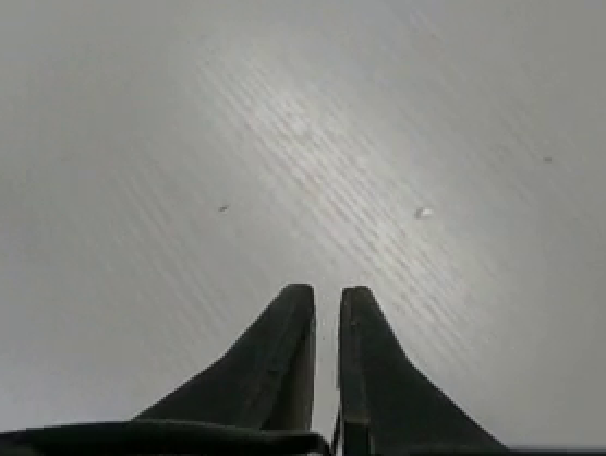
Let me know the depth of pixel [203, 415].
It's about 9.0 cm away.

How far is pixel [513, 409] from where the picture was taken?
Estimated at 28.9 cm.

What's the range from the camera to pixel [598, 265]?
Around 29.2 cm.

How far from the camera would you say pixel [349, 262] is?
I'd estimate 31.4 cm.

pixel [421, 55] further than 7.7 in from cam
Yep

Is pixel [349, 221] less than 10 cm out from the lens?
Nope

